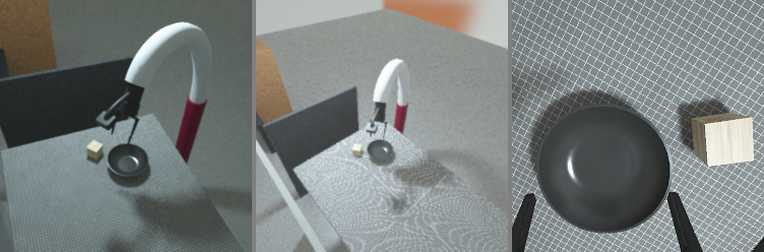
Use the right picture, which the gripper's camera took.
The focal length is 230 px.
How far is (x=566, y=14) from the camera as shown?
252mm

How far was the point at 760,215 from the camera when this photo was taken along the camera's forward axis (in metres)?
0.31

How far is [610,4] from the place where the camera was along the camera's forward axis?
25.6 cm

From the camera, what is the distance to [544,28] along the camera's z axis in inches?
9.94

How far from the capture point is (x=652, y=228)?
0.30 meters

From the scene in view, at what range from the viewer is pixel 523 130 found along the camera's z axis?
268 mm

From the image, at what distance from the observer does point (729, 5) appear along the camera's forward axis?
26.8cm
